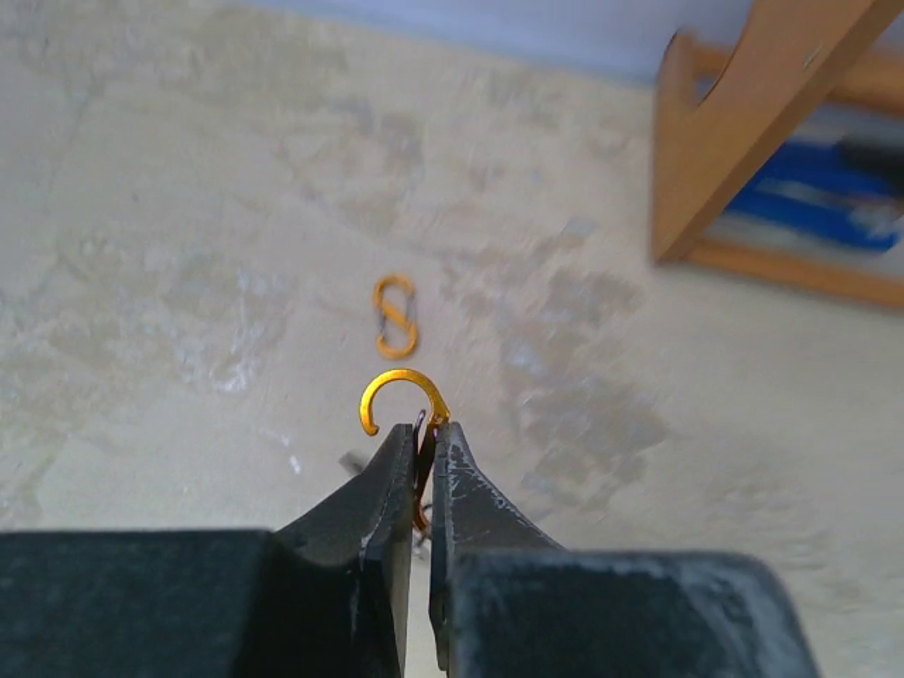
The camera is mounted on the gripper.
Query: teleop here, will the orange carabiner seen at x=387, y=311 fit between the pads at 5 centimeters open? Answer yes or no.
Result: yes
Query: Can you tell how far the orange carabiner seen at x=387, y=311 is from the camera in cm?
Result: The camera is separated from the orange carabiner seen at x=387, y=311 by 31.9 centimeters.
